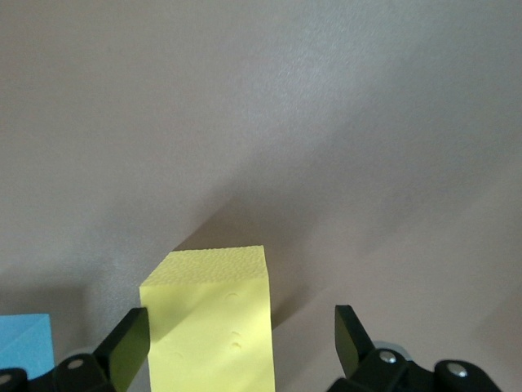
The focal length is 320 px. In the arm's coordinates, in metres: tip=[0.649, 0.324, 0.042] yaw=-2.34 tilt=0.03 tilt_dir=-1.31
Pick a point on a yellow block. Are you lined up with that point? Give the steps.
Yellow block: at (210, 323)
Going straight down, the gripper lands at: (242, 312)
Gap right in the picture: about -0.015 m
Gap up in the picture: about 0.002 m
Picture right, in the arm's axes = (cos(yaw), sin(yaw)) = (cos(-2.34), sin(-2.34)) = (-0.696, -0.718)
Picture up, in the arm's axes = (-sin(yaw), cos(yaw)) = (0.718, -0.696)
Move = gap right * picture right + gap up * picture up = -0.015 * (-0.696, -0.718) + 0.002 * (0.718, -0.696) = (0.012, 0.009) m
Goal = tip + move = (0.649, 0.324) + (0.012, 0.009) = (0.661, 0.333) m
Distance to move = sqrt(0.012^2 + 0.009^2) = 0.015 m
Lined up (within 0.02 m)? 0.015 < 0.02, so yes
